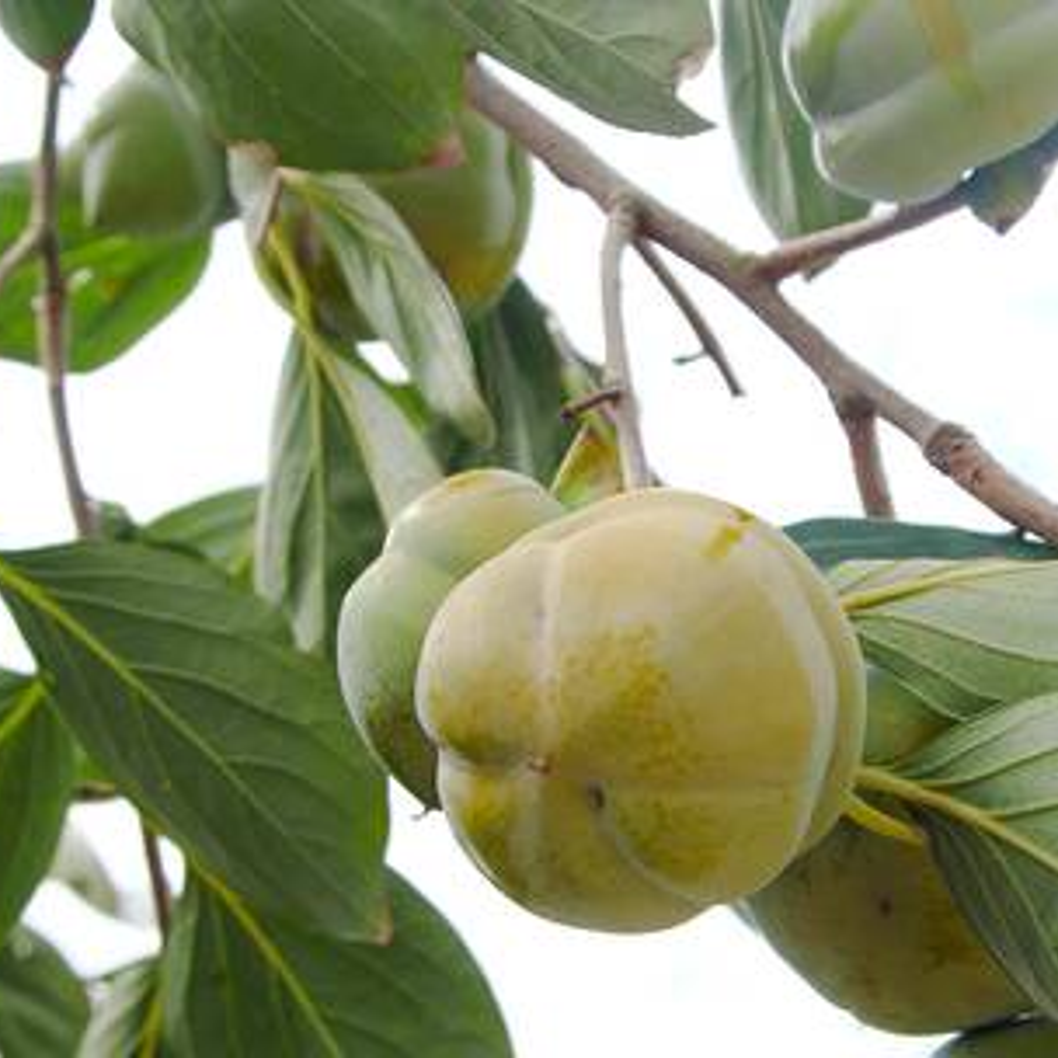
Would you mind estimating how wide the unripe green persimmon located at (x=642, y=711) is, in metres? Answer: 0.060 m.
